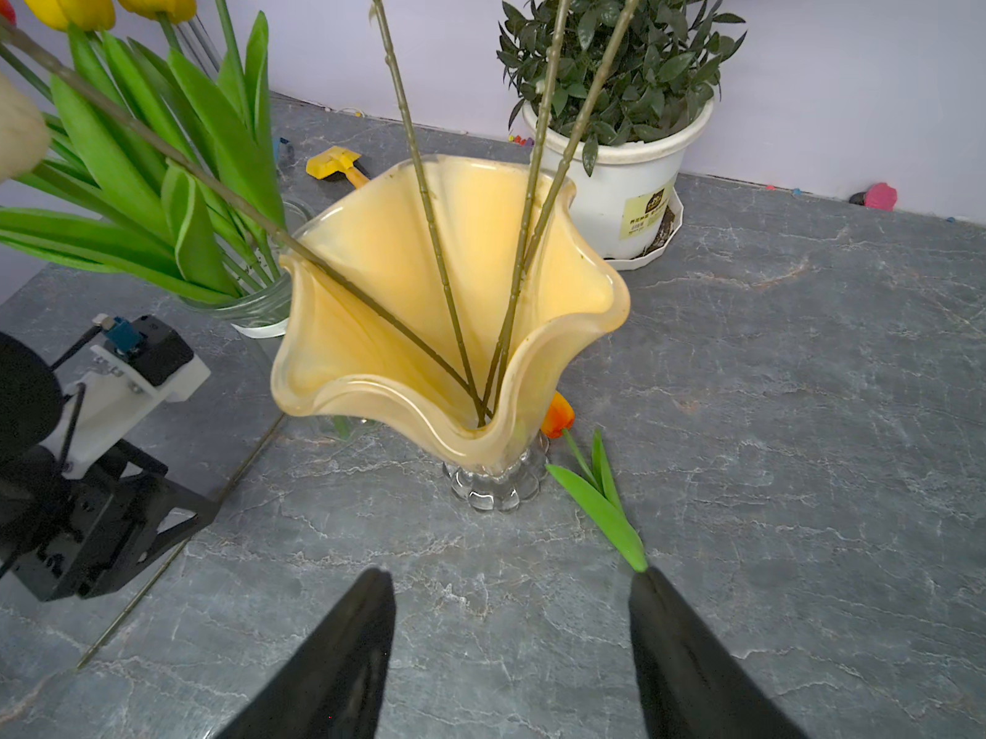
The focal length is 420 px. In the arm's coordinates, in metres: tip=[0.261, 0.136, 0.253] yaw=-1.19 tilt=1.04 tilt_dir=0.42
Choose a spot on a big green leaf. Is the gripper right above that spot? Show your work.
Big green leaf: pixel (198, 255)
Going straight down, the gripper lands at: (531, 631)
Gap right in the image ≈ -0.171 m
Gap up in the image ≈ 0.154 m
Image right, in the arm's axes = (cos(yaw), sin(yaw)) = (cos(-1.19), sin(-1.19)) = (0.372, -0.928)
Image up, in the arm's axes = (-sin(yaw), cos(yaw)) = (0.928, 0.372)
Move = gap right × image right + gap up × image up = -0.171 × (0.372, -0.928) + 0.154 × (0.928, 0.372) = (0.079, 0.216) m
New position = tip + move = (0.261, 0.136) + (0.079, 0.216) = (0.340, 0.352) m
Distance to move = √(0.079² + 0.216²) = 0.230 m
Lined up (within 0.02 m)? 0.230 ≥ 0.02, so no
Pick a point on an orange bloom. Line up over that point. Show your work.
Orange bloom: pixel (559, 419)
Going straight down, the gripper lands at: (531, 631)
Gap right in the image ≈ 0.027 m
Gap up in the image ≈ 0.142 m
Image right, in the arm's axes = (cos(yaw), sin(yaw)) = (cos(-1.19), sin(-1.19)) = (0.372, -0.928)
Image up, in the arm's axes = (-sin(yaw), cos(yaw)) = (0.928, 0.372)
Move = gap right × image right + gap up × image up = 0.027 × (0.372, -0.928) + 0.142 × (0.928, 0.372) = (0.142, 0.028) m
New position = tip + move = (0.261, 0.136) + (0.142, 0.028) = (0.403, 0.164) m
Distance to move = √(0.142² + 0.028²) = 0.145 m
Lined up already (within 0.02 m)? 0.145 ≥ 0.02, so no
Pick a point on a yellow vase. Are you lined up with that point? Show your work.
Yellow vase: pixel (358, 358)
Going straight down, the gripper lands at: (531, 631)
Gap right in the image ≈ -0.071 m
Gap up in the image ≈ 0.090 m
Image right, in the arm's axes = (cos(yaw), sin(yaw)) = (cos(-1.19), sin(-1.19)) = (0.372, -0.928)
Image up, in the arm's axes = (-sin(yaw), cos(yaw)) = (0.928, 0.372)
Move = gap right × image right + gap up × image up = -0.071 × (0.372, -0.928) + 0.090 × (0.928, 0.372) = (0.057, 0.099) m
New position = tip + move = (0.261, 0.136) + (0.057, 0.099) = (0.318, 0.235) m
Distance to move = √(0.057² + 0.099²) = 0.114 m
Lined up (within 0.02 m)? 0.114 ≥ 0.02, so no
